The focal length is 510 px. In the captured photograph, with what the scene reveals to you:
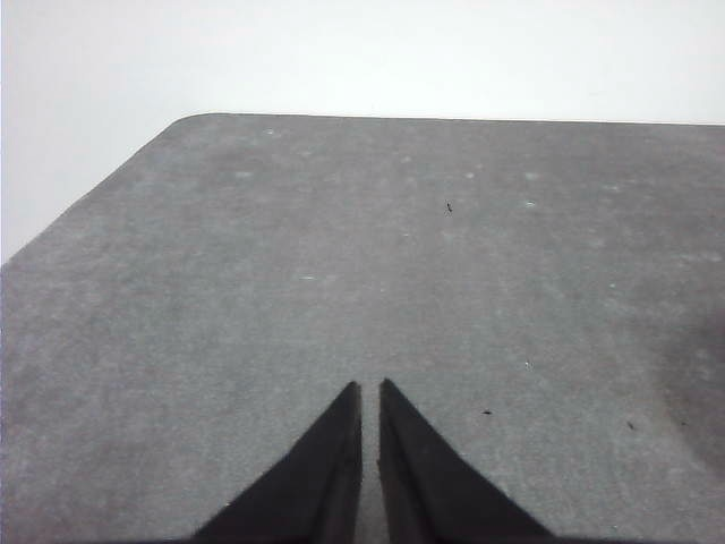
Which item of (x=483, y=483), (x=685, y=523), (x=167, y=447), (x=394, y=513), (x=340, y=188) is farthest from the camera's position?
(x=340, y=188)

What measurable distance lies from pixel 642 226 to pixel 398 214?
0.216 metres

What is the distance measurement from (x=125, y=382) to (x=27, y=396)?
50mm

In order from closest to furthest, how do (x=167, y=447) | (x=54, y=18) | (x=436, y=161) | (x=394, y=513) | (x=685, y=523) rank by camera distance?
(x=394, y=513)
(x=685, y=523)
(x=167, y=447)
(x=436, y=161)
(x=54, y=18)

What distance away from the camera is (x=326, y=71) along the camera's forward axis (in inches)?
26.87

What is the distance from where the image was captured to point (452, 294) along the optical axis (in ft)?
1.197

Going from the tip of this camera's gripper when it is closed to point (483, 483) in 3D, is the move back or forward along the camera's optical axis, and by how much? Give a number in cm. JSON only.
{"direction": "back", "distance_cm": 4.4}

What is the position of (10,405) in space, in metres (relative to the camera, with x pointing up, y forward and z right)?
(-0.071, 0.274, -0.192)

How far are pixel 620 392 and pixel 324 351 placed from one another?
169 mm

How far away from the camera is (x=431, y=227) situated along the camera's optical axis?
45.0 cm

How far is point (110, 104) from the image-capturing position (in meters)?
0.706

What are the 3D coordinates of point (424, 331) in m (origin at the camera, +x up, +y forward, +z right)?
(-0.038, 0.330, 0.034)

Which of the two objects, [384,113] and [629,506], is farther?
[384,113]

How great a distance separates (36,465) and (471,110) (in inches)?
24.96

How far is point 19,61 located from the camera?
673mm

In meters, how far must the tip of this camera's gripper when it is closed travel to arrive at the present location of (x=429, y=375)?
0.179

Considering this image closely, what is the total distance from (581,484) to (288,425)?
144mm

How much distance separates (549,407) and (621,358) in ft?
0.217

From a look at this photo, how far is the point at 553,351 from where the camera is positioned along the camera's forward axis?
12.37 inches

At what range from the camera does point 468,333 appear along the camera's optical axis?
12.93 inches

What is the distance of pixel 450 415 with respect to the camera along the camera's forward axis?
27.1 cm

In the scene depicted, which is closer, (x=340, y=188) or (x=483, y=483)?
(x=483, y=483)

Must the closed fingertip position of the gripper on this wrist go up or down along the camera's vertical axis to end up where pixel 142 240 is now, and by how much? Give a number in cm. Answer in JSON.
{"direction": "up", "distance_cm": 5.6}

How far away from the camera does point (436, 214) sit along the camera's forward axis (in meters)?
0.469

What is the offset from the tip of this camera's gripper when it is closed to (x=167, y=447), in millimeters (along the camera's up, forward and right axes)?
(-56, 130, -101)

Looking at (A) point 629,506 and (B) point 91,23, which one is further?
(B) point 91,23

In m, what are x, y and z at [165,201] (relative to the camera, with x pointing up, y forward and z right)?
(0.067, 0.485, -0.193)
